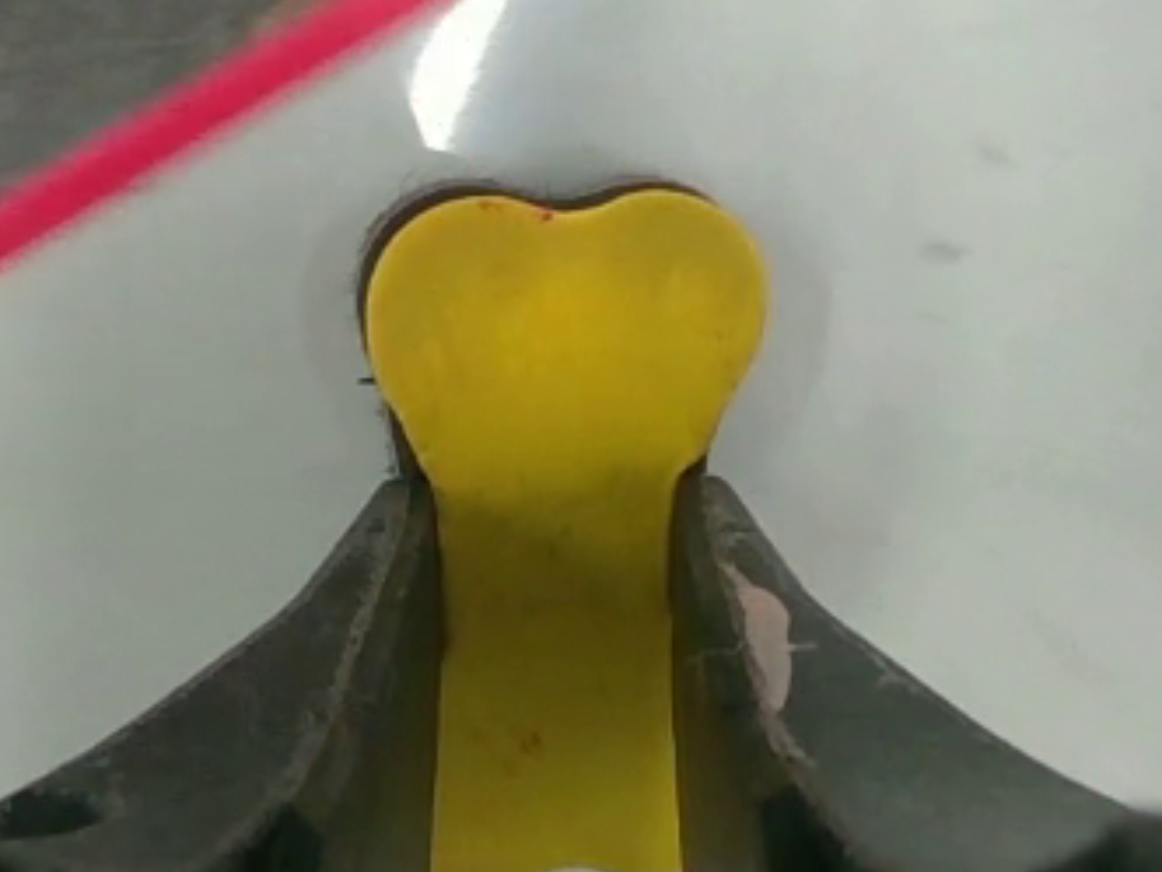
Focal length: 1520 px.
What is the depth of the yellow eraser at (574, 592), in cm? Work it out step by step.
True size ≈ 6.6 cm
Edge pixels: (559, 204), (585, 869)
Apparent size = sqrt((585 - 559)^2 + (869 - 204)^2) = 666 px
Depth = focal length * true size / apparent size = 1520 * 6.6 / 666 = 15.1 cm
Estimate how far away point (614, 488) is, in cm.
14.1
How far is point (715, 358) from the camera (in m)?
0.140
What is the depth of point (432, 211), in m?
0.139
